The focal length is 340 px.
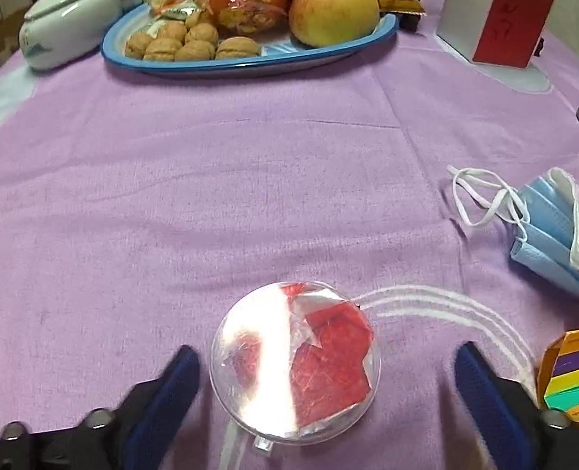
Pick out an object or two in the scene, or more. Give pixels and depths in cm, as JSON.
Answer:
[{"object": "cup", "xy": [295, 363], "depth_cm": 10.5}]

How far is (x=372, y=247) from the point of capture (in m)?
0.160

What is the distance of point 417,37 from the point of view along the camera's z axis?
32.0 centimetres

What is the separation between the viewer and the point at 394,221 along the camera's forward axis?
0.171m

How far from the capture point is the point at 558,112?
9.96 inches

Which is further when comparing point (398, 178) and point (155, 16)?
point (155, 16)

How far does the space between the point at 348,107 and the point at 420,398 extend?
0.190m

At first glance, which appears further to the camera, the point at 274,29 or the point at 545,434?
the point at 274,29

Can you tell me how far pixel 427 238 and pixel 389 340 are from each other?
5.6 centimetres

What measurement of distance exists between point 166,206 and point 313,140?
0.096 metres

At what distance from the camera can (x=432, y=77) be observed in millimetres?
264

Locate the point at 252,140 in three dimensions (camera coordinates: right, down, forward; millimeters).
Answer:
(-23, -58, 207)

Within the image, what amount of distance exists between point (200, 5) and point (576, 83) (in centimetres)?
46.5

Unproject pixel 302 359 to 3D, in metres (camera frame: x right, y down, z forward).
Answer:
(0.004, 0.040, 0.105)

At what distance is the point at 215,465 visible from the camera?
10.7 cm

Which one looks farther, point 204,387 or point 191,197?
point 191,197

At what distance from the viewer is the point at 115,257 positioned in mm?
162

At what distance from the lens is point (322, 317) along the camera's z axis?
0.375ft
